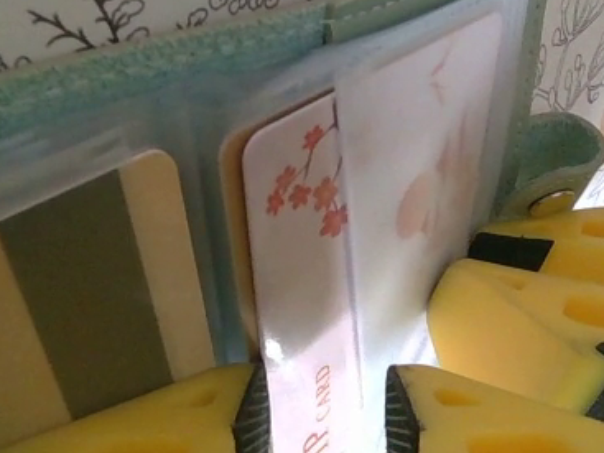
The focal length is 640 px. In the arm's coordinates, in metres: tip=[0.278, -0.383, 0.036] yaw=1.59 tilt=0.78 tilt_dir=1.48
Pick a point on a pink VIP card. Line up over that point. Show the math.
Pink VIP card: pixel (290, 160)
Where the gripper would land: (295, 364)
Error right in the picture ~ 0.001 m
Error up in the picture ~ 0.036 m
Picture right, in the arm's axes = (cos(yaw), sin(yaw)) = (cos(1.59), sin(1.59)) = (-0.019, 1.000)
Picture up, in the arm's axes = (-sin(yaw), cos(yaw)) = (-1.000, -0.019)
Move = error right * picture right + error up * picture up = 0.001 * (-0.019, 1.000) + 0.036 * (-1.000, -0.019) = (-0.036, 0.000) m
New position = tip + move = (0.278, -0.383) + (-0.036, 0.000) = (0.242, -0.383) m
Length of the move = sqrt((-0.036)**2 + 0.000**2) = 0.036 m
Lined up to begin with (within 0.02 m)? 0.036 >= 0.02, so no
